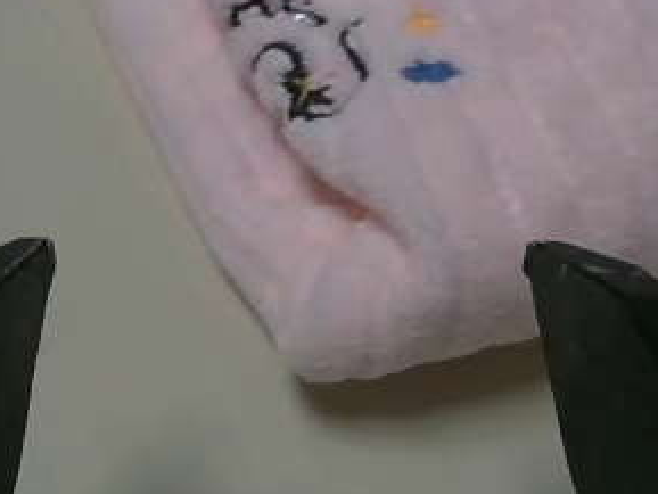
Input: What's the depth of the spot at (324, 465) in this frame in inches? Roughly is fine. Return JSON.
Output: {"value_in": 7}
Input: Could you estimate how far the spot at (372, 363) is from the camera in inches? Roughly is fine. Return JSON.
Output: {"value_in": 7}
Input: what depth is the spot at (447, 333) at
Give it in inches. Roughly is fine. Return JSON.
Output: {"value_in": 7}
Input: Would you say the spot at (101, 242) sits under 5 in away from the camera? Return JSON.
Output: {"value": false}
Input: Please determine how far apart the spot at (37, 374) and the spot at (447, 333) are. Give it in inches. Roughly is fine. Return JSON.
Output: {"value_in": 3}
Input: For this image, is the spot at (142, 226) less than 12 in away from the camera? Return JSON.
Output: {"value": true}
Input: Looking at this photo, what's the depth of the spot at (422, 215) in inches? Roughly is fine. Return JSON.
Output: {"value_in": 7}
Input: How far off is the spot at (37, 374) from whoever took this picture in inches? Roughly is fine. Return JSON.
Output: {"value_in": 6}
